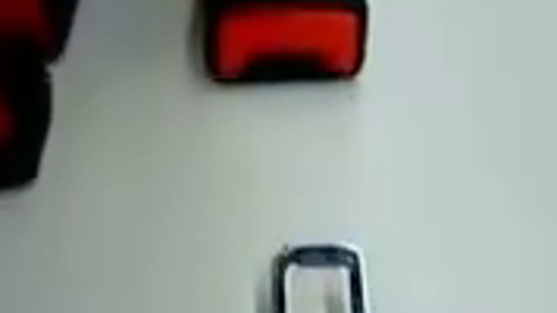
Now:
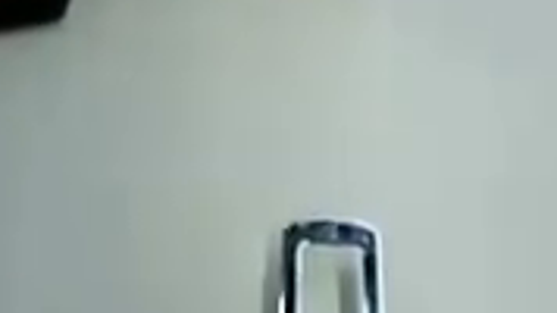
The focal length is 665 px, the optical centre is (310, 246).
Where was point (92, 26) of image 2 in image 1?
[66, 191]
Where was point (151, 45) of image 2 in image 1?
[129, 214]
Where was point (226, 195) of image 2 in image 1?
out of view
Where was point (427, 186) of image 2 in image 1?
out of view
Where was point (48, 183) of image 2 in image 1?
out of view
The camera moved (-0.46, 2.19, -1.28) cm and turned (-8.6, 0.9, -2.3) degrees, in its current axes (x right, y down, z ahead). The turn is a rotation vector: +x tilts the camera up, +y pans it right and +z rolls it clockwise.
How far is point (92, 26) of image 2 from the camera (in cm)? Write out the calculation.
In image 1: (66, 191)
Lens distortion: too large to triangulate
Depth by eye ≈ 18.6 cm
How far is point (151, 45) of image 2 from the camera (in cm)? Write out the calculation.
In image 1: (129, 214)
Lens distortion: too large to triangulate
Depth by eye ≈ 18.4 cm
